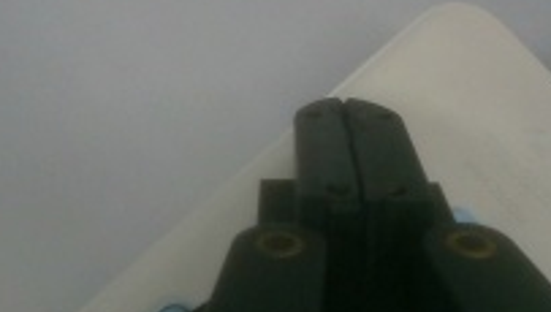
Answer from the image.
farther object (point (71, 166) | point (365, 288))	point (71, 166)
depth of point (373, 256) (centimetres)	8
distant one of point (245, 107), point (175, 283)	point (245, 107)
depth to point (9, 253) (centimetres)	14
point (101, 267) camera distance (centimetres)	14
